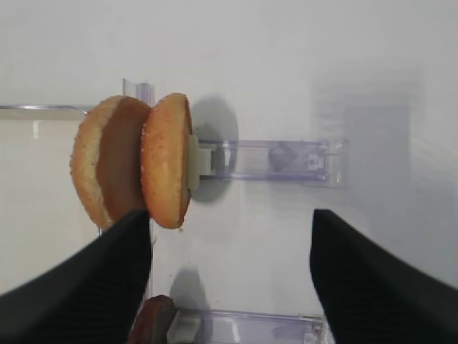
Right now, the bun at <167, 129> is 104mm from the gripper tips.
